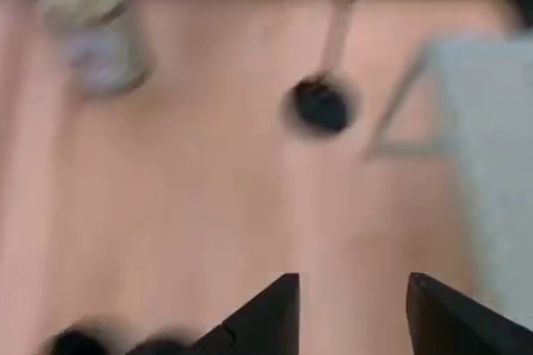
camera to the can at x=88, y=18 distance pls 310mm
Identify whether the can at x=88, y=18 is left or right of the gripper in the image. Left
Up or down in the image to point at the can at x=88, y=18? Up
